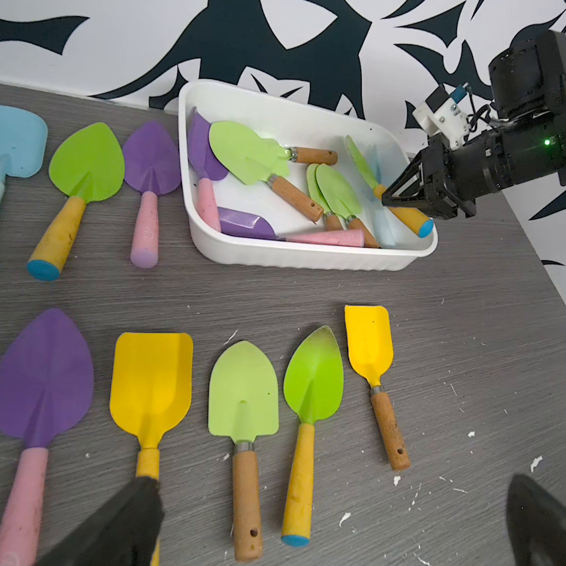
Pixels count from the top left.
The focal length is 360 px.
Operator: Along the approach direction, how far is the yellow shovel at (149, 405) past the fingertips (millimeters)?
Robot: 186 millimeters
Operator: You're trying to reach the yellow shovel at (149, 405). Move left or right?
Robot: Left
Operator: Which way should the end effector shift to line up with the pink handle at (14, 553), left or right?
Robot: Left
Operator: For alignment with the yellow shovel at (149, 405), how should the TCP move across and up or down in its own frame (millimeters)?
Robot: 160 millimeters left and 141 millimeters down
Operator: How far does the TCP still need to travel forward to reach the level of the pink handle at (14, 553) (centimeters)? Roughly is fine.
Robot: 8 centimeters
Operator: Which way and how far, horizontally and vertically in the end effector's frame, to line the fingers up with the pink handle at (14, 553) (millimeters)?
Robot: 208 millimeters left and 164 millimeters down
